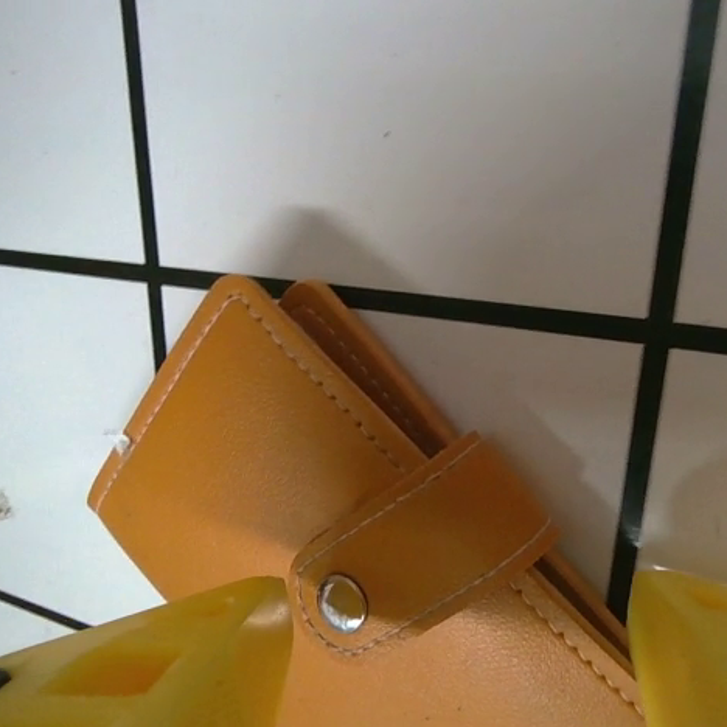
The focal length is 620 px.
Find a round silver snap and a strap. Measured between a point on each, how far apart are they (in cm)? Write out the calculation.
Round silver snap: at (340, 597), depth ≈ 10.0 cm
Strap: at (462, 524), depth ≈ 9.3 cm
Difference across the image ≈ 2.4 cm
Depth difference = 10.0 - 9.3 = 0.7 cm
Straight-line distance = √(difference across the image² + depth difference²) = √(2.4² + 0.7²) = 2.5 cm
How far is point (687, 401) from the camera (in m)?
0.093
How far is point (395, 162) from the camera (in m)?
0.100
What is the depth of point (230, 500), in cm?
11.1
